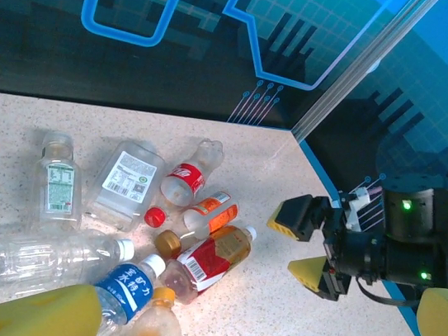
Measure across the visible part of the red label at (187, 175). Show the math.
Real span ≈ 5.7 cm
Edges: (175, 167), (202, 186)
Span in pixels = sqrt((202 - 175)^2 + (186 - 167)^2) = 33 px
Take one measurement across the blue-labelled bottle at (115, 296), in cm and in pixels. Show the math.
Real span ≈ 5.7 cm
Edges: (101, 280), (133, 315)
Span in pixels = sqrt((133 - 101)^2 + (315 - 280)^2) = 47 px
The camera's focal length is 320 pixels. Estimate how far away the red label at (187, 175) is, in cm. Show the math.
Depth = focal length * real span / span in pixels = 320 * 5.7 / 33 = 55.3 cm
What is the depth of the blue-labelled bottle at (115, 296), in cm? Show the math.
Depth = focal length * real span / span in pixels = 320 * 5.7 / 47 = 38.8 cm
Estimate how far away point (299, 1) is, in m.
0.627
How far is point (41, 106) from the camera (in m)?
0.537
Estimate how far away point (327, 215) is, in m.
0.407
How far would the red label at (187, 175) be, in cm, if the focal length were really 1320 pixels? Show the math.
Depth = focal length * real span / span in pixels = 1320 * 5.7 / 33 = 228.0 cm
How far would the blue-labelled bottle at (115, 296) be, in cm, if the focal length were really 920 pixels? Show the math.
Depth = focal length * real span / span in pixels = 920 * 5.7 / 47 = 111.6 cm
